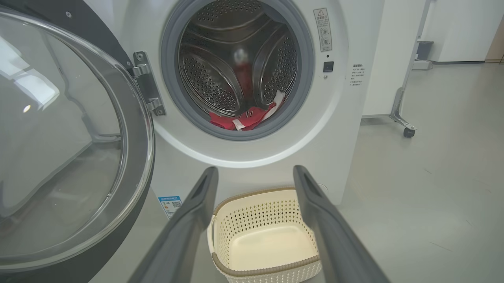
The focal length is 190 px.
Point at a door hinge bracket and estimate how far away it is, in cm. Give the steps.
Location: (140, 71)
Opposite edges: (134, 52), (155, 114)
Size in the image = √((155 - 134)² + (114 - 52)²) = 65 px
True size ≈ 12.5 cm
Distance = focal length × true size / size in the image = 190 × 12.5 / 65 = 36.5 cm
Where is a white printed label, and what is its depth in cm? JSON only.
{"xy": [321, 12], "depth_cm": 32.8}
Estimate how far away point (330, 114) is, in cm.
39.1
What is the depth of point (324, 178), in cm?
51.7
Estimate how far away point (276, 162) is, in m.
0.468
